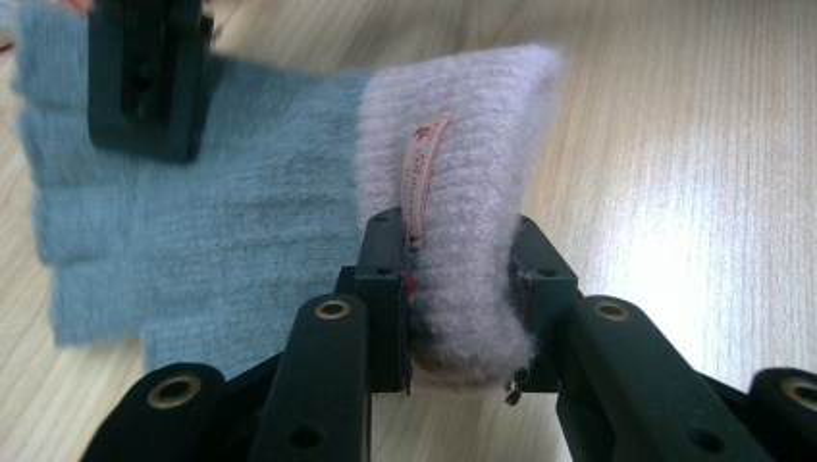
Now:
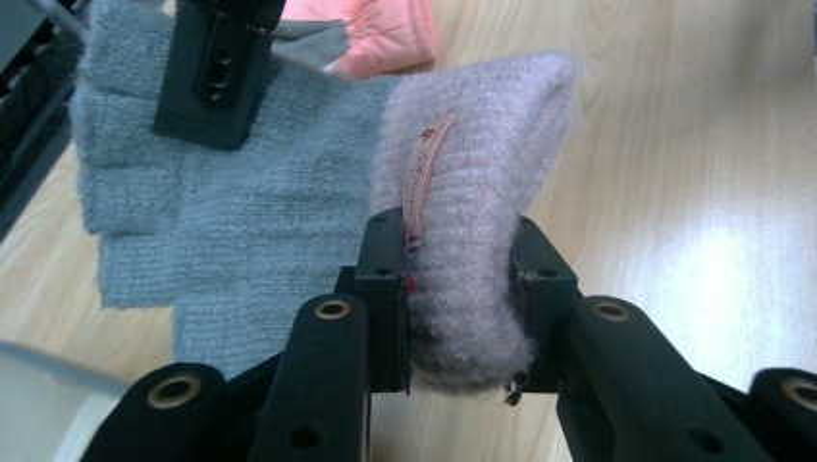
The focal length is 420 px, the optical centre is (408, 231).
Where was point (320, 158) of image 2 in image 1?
moved
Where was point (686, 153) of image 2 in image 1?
[641, 127]
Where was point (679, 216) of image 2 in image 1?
[621, 242]
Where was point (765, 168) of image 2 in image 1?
[778, 160]
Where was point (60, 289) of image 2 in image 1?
out of view
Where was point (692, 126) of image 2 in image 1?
[654, 82]
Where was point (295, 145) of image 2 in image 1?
moved
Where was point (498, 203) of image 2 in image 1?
moved
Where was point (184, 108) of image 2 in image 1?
moved
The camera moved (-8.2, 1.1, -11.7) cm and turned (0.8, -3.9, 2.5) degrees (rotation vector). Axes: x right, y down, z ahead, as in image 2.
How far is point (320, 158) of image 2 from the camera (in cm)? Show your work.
Same point in image 1: it moved, so can't triangulate
Depth by eye ≈ 12.3 cm
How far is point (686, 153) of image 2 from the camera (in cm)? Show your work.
Same point in image 1: (641, 127)
Lens distortion: small
Without the rotation = (641, 127) rotated by (-0.8, 3.9, -2.5) degrees = (674, 118)
Parallax in y = 118 - 153 = -35 px
Pixels from centre = 118 - 231 = -113 px
Depth = (focal length · move down - pixels from centre · move ahead) / parallax = (420 · 1.1 - (-113) · (-11.7)) / (-35) = (462 - 1322.1) / (-35) = -860.1 / (-35) = 24.6 cm
